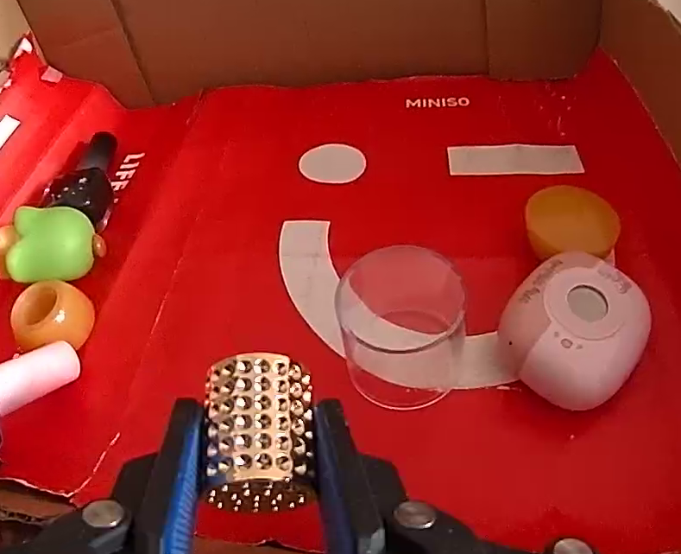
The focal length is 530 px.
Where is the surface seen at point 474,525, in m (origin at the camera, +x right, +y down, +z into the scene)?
(0.039, 0.068, 0.134)

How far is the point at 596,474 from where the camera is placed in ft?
0.45

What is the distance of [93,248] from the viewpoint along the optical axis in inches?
8.45

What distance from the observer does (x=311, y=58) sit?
28.7 cm

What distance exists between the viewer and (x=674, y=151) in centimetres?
18.3

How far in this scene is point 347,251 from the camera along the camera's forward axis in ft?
0.68

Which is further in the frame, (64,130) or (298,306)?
(64,130)

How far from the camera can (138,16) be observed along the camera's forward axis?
27.1 centimetres

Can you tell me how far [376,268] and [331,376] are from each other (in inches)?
1.60

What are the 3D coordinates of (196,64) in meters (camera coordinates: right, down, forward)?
(-0.085, -0.131, 0.296)

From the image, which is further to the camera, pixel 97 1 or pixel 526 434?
pixel 97 1

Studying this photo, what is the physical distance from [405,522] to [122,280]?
0.563 feet

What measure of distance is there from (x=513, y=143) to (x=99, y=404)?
21.7 centimetres

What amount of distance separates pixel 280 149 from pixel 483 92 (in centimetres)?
11.8

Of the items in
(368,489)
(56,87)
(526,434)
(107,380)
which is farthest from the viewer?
(56,87)

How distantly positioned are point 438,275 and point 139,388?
0.11 m

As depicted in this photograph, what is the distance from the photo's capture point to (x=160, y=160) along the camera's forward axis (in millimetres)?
271

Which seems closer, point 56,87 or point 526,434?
point 526,434

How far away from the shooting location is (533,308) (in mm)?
152

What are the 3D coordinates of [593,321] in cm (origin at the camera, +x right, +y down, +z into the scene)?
(7.6, 1.3, 14.5)

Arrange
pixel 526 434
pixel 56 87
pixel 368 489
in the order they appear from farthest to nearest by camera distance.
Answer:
pixel 56 87 → pixel 526 434 → pixel 368 489

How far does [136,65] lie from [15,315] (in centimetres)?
18.8

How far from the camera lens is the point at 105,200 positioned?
24.0cm
